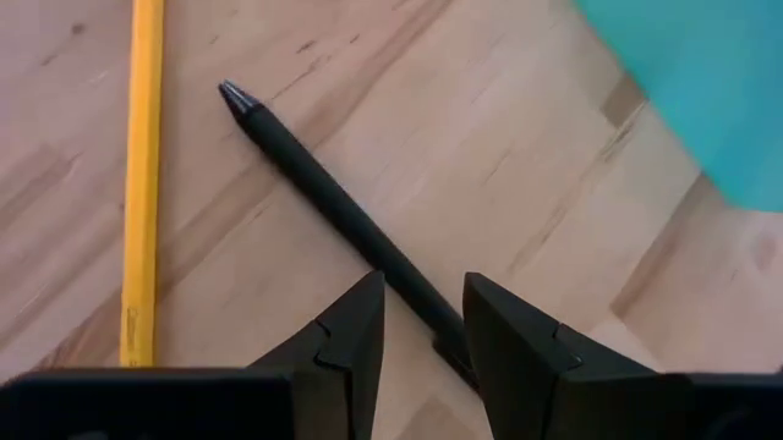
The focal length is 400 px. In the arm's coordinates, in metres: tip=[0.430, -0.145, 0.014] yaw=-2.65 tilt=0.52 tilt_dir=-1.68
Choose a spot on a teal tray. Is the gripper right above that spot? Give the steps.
Teal tray: pixel (697, 84)
Spot straight below the gripper: (409, 287)
Gap right in the picture ≈ 0.108 m
Gap up in the picture ≈ 0.072 m
Picture right, in the arm's axes = (cos(yaw), sin(yaw)) = (cos(-2.65), sin(-2.65)) = (-0.882, -0.472)
Picture up, in the arm's axes = (-sin(yaw), cos(yaw)) = (0.472, -0.882)
Move = gap right × picture right + gap up × picture up = 0.108 × (-0.882, -0.472) + 0.072 × (0.472, -0.882) = (-0.061, -0.114) m
New position = tip + move = (0.430, -0.145) + (-0.061, -0.114) = (0.369, -0.259) m
Distance to move = √((-0.061)² + (-0.114)²) = 0.129 m
Lined up (within 0.02 m)? 0.129 ≥ 0.02, so no
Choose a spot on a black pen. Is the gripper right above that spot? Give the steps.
Black pen: pixel (330, 201)
Spot straight below the gripper: (409, 287)
Gap right in the picture ≈ -0.024 m
Gap up in the picture ≈ 0.027 m
Picture right, in the arm's axes = (cos(yaw), sin(yaw)) = (cos(-2.65), sin(-2.65)) = (-0.882, -0.472)
Picture up, in the arm's axes = (-sin(yaw), cos(yaw)) = (0.472, -0.882)
Move = gap right × picture right + gap up × picture up = -0.024 × (-0.882, -0.472) + 0.027 × (0.472, -0.882) = (0.034, -0.012) m
New position = tip + move = (0.430, -0.145) + (0.034, -0.012) = (0.464, -0.157) m
Distance to move = √(0.034² + (-0.012)²) = 0.036 m
Lined up (within 0.02 m)? 0.036 ≥ 0.02, so no
